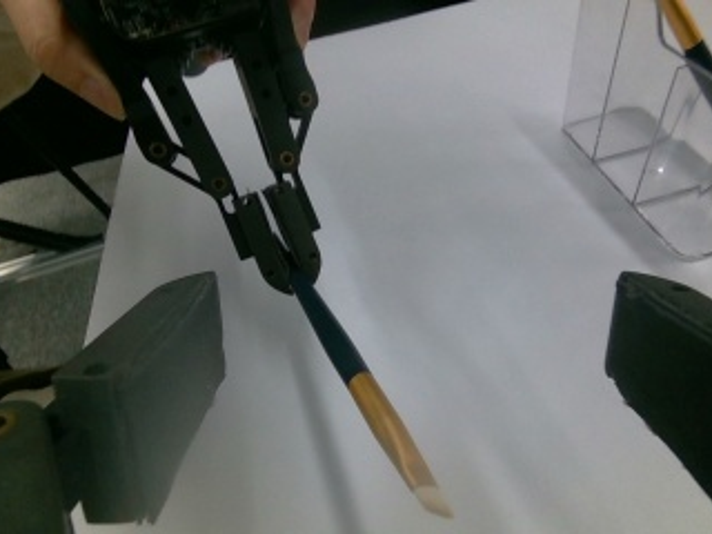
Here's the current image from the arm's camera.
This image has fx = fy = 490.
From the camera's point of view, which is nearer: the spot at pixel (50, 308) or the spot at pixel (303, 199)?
The spot at pixel (303, 199).

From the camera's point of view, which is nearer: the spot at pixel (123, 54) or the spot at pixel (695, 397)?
The spot at pixel (695, 397).

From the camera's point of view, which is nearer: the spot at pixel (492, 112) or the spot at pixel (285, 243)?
The spot at pixel (285, 243).

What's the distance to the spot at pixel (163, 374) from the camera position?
2.8 inches.

